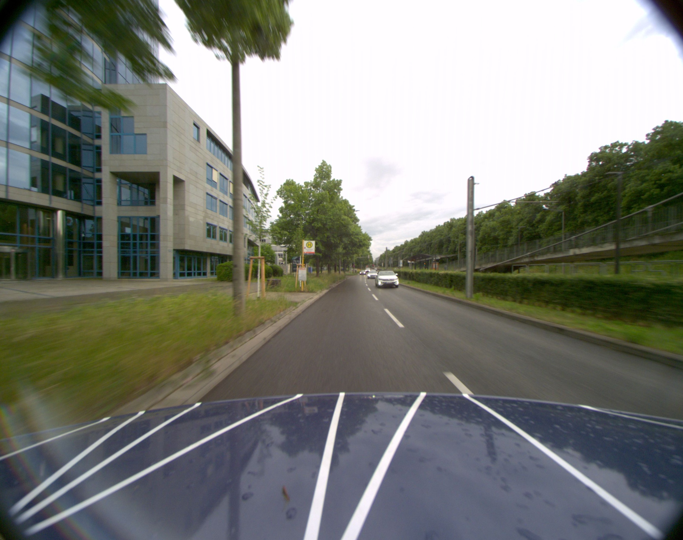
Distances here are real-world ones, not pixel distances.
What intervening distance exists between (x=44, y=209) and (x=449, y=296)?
35691 mm

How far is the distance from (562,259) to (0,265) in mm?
41331

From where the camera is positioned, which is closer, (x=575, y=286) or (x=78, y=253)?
(x=575, y=286)

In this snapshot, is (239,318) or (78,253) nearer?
(239,318)

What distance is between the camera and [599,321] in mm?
6716

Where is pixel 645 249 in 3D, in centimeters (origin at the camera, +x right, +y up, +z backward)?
(1435, 108, -1135)

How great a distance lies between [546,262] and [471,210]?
37.5 feet

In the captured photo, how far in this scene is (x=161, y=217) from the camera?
877 inches

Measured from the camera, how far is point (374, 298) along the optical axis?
48.9 ft

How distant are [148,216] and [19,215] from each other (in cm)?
1180

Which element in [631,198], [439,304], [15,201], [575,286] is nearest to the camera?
[575,286]

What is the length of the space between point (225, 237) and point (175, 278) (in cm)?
986

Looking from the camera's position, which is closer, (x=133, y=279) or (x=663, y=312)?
(x=663, y=312)

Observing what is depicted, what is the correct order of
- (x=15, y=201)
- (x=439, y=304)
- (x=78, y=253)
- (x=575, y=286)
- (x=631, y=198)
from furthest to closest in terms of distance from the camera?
(x=631, y=198), (x=78, y=253), (x=15, y=201), (x=439, y=304), (x=575, y=286)

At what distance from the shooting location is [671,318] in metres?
5.26

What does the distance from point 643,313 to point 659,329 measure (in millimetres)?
468

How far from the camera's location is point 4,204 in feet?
68.8

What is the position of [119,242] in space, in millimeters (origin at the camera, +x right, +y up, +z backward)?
(-23828, 3227, -25544)

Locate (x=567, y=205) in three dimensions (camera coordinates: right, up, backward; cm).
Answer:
(3899, 1172, -4156)

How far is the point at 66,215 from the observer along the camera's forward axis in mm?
23103

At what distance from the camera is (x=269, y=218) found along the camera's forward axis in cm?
972

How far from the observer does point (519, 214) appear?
5777 centimetres

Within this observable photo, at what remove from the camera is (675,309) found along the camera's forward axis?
5.35 metres
